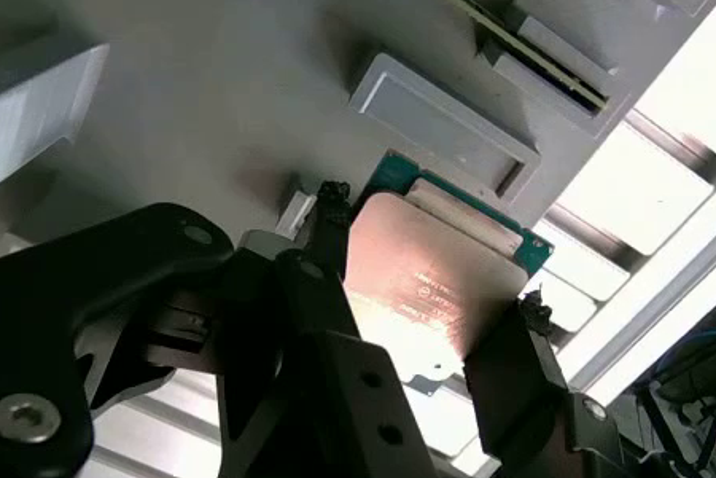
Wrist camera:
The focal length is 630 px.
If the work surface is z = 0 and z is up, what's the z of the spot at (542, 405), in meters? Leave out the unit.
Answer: 0.103
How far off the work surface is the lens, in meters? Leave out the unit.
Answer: 0.195
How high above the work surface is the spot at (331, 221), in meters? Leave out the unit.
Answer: 0.077
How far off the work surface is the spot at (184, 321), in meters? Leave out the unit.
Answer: 0.111
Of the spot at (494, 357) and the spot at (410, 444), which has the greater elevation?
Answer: spot at (410, 444)
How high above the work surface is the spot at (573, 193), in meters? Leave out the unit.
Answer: 0.000
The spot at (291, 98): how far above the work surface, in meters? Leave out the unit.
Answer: 0.000
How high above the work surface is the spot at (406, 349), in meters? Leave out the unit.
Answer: 0.074
